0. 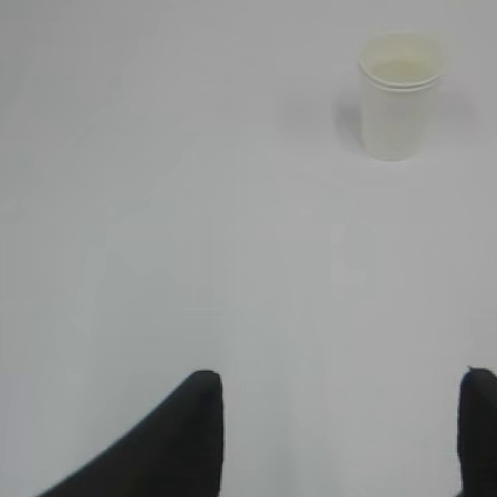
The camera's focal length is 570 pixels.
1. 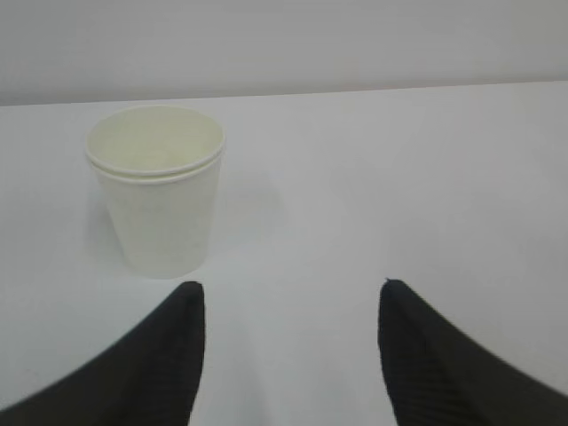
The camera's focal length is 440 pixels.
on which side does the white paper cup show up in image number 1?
left

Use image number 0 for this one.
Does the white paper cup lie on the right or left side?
right

